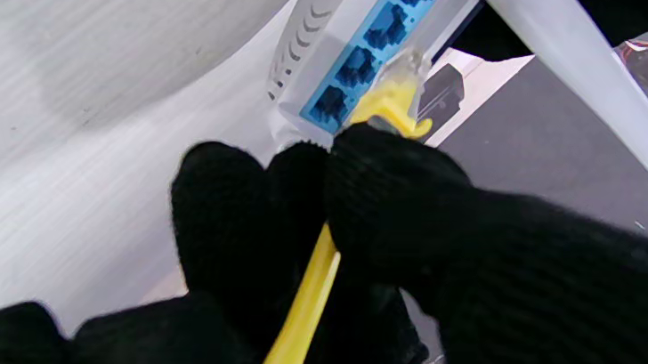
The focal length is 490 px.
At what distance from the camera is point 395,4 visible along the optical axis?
13.9 centimetres

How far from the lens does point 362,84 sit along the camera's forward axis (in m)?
0.15

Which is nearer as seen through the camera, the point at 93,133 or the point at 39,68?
the point at 39,68

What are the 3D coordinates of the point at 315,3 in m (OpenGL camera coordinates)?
(-0.003, 0.056, -0.156)

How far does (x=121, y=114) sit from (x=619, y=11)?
7.23 inches

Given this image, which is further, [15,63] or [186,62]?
[186,62]

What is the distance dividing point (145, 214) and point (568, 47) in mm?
254

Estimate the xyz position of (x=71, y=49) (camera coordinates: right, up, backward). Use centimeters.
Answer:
(-8.1, 4.2, -15.9)

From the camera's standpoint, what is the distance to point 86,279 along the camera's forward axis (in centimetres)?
30.0

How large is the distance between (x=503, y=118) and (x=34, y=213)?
1.528 ft

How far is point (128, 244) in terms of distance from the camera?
0.31 m

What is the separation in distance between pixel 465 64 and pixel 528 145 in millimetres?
114

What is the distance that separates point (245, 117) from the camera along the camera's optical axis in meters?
0.32

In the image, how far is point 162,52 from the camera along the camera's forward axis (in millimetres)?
198

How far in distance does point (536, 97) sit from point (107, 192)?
47.1cm

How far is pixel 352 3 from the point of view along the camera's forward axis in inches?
5.51

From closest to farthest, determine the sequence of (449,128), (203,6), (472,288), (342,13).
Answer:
1. (472,288)
2. (342,13)
3. (203,6)
4. (449,128)

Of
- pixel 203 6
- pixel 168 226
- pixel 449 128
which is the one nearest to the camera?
pixel 203 6

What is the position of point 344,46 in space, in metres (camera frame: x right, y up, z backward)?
(0.006, 0.040, -0.149)

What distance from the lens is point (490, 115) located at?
53.5 cm

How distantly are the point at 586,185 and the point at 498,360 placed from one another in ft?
1.71

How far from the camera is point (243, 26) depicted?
0.23 m

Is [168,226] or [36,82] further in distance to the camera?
[168,226]
